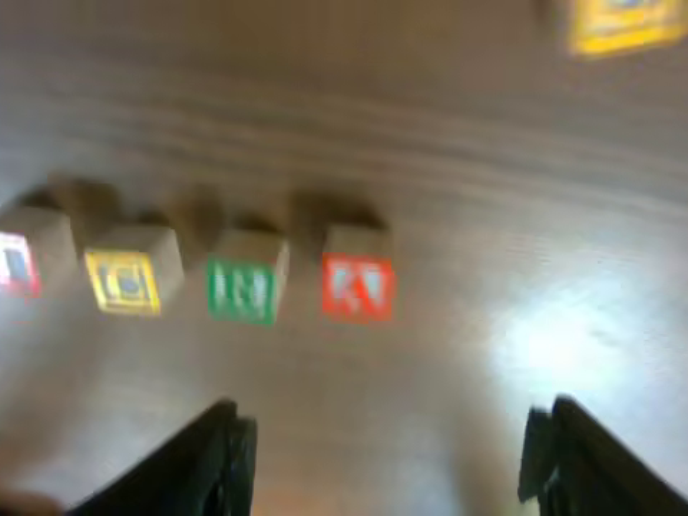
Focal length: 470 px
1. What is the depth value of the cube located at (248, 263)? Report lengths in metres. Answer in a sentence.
From the viewpoint of this photo, the cube located at (248, 263) is 0.204 m away.
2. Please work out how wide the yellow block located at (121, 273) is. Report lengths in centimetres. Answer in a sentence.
The span of the yellow block located at (121, 273) from edge to edge is 3.0 cm.
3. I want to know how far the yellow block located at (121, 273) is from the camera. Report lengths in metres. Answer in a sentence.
The yellow block located at (121, 273) lies at roughly 0.205 m from the camera.
